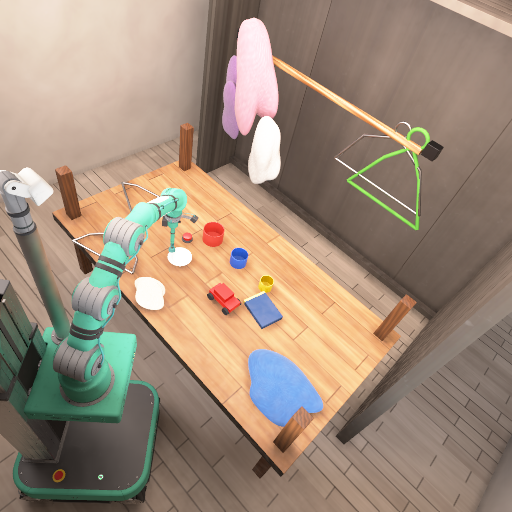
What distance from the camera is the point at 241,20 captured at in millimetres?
2617

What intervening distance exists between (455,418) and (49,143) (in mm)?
3223

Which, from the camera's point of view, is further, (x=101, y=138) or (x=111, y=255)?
(x=101, y=138)

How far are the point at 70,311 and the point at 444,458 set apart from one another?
7.627 ft

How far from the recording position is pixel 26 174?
92.7 centimetres

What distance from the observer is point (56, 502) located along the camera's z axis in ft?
5.61

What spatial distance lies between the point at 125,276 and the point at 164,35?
2.09m

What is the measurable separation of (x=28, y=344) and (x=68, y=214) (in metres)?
0.77

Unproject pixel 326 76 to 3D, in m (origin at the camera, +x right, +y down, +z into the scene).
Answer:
(0.454, -1.155, 2.547)

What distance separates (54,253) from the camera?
262.6cm

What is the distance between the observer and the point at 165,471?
193.7 centimetres

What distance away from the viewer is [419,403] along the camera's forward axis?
7.912 ft

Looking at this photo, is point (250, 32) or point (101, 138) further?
point (101, 138)

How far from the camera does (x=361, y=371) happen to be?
1.61 metres

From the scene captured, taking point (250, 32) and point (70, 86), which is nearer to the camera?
point (250, 32)

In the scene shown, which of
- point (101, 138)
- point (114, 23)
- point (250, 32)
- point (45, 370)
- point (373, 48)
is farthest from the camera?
point (101, 138)

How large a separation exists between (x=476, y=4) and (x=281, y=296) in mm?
1362

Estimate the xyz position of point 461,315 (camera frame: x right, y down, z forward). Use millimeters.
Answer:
(760, 220, 1464)

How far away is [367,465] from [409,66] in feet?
7.13

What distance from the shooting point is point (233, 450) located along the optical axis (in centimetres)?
205.3

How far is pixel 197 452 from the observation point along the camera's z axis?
2.02m

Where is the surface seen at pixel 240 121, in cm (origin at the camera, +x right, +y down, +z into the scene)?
(-9.1, -78.7, 231.6)

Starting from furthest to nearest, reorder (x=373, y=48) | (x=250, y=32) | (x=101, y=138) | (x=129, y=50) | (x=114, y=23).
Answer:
(x=101, y=138), (x=129, y=50), (x=114, y=23), (x=373, y=48), (x=250, y=32)
